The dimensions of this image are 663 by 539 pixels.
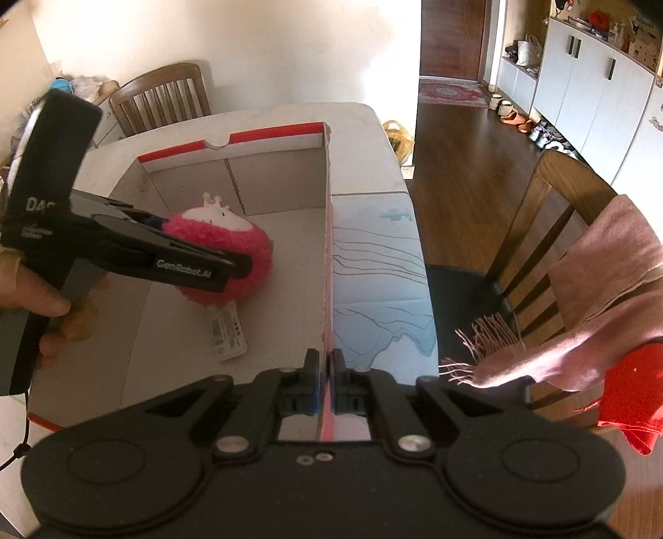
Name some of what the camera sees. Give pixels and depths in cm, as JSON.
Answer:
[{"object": "counter", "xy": [365, 137], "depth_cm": 41.9}]

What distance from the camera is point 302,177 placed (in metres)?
0.291

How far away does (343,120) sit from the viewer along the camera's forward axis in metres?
0.454

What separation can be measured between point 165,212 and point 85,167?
46.0cm

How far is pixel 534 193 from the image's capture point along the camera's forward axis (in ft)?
1.445

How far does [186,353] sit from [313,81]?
1.171 m

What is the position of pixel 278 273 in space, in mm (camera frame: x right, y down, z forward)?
(-42, -11, 294)

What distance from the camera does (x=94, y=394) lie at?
0.637 ft

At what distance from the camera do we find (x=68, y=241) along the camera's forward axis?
0.114 metres

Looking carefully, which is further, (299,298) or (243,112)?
(243,112)

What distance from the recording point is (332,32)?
86.3 cm

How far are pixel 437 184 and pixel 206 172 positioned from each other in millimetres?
1384

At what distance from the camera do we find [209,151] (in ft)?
0.877

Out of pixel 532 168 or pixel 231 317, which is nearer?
pixel 231 317

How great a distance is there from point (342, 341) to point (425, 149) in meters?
1.679

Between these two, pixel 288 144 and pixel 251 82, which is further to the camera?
pixel 251 82

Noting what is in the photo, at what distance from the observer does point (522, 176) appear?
1437 mm

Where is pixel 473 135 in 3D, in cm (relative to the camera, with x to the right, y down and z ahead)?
(98.6, -97.1, 168.9)
